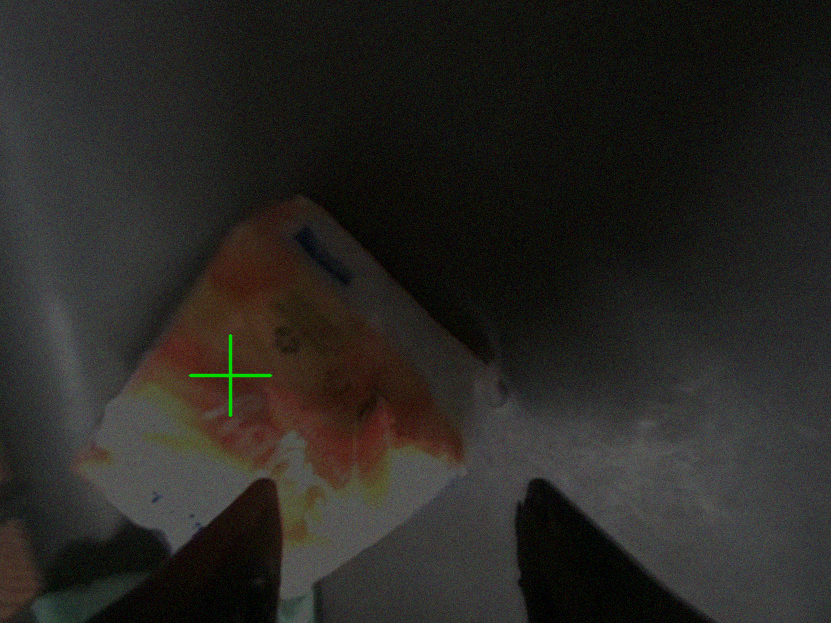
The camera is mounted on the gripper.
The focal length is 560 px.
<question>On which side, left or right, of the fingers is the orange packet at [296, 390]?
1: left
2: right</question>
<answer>1</answer>
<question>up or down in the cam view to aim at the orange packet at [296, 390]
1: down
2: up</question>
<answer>2</answer>
